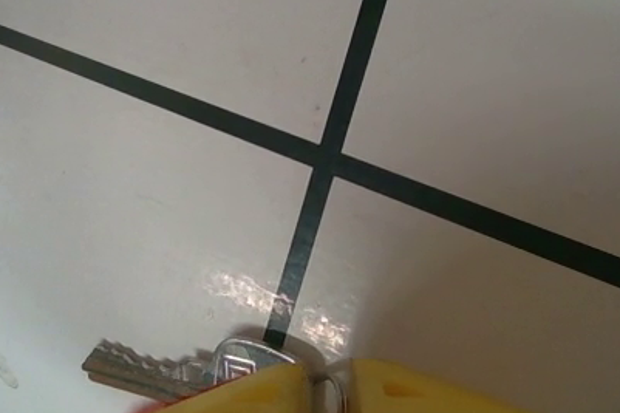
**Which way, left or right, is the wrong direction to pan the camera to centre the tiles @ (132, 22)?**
right

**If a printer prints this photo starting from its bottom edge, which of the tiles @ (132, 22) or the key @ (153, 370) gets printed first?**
the key

